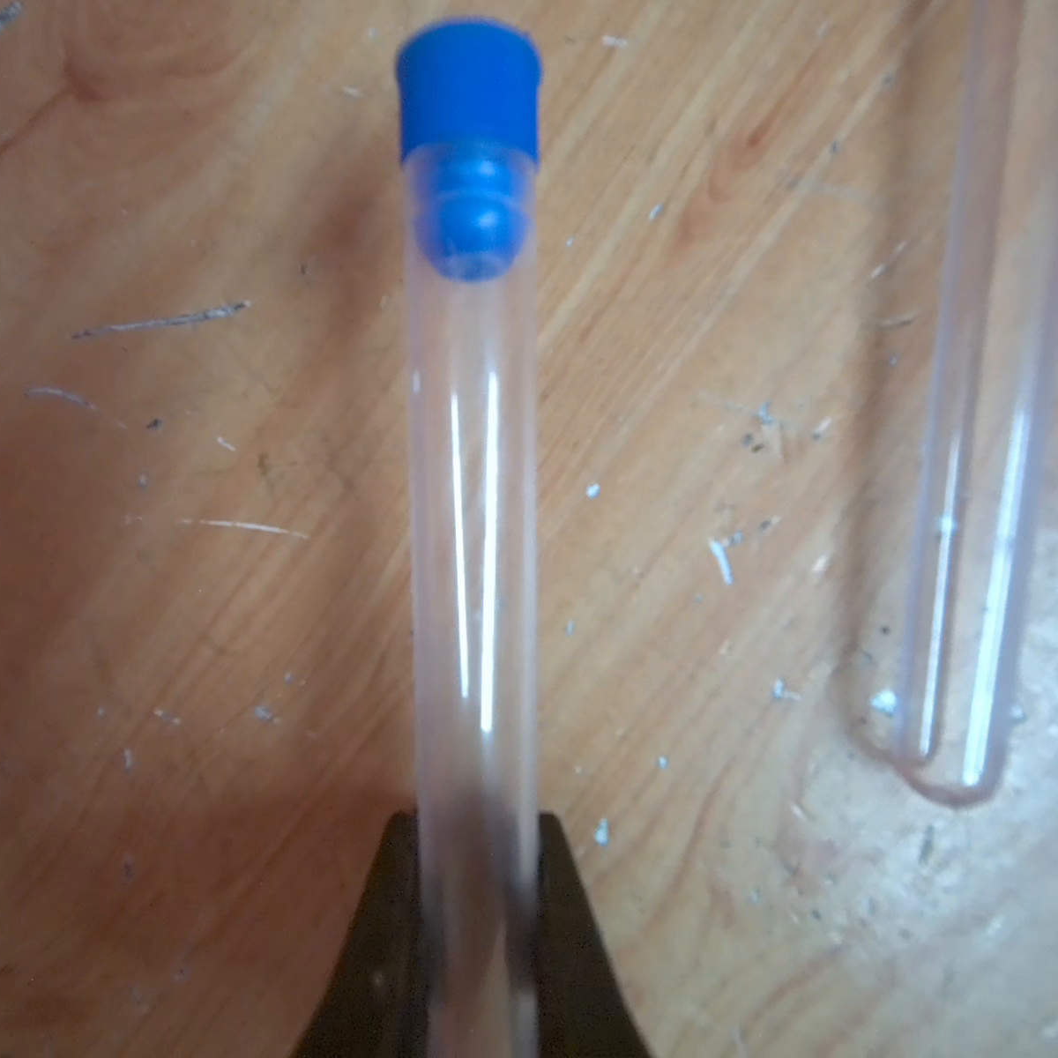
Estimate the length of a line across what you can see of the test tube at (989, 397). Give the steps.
Actual size ≈ 1.8 cm
Edges: (930, 391), (1051, 405)
Size in pixels = √((1051 − 930)² + (405 − 391)²) = 122 px
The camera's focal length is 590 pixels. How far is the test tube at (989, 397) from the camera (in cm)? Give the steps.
Distance = focal length × actual size / size in pixels = 590 × 1.8 / 122 = 8.7 cm
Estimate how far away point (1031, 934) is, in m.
0.089
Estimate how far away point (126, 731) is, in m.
0.105
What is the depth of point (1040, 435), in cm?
9.0
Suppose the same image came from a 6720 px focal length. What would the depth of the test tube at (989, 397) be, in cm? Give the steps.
Distance = focal length × actual size / size in pixels = 6720 × 1.8 / 122 = 99.1 cm
